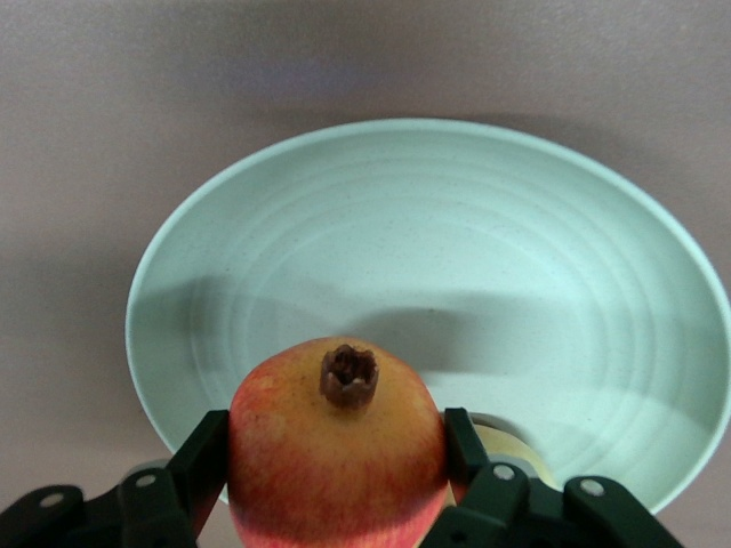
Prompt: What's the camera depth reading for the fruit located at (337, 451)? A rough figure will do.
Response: 12 centimetres

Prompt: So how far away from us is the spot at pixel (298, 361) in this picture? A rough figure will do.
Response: 14 centimetres

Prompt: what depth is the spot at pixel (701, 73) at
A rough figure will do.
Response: 12 centimetres

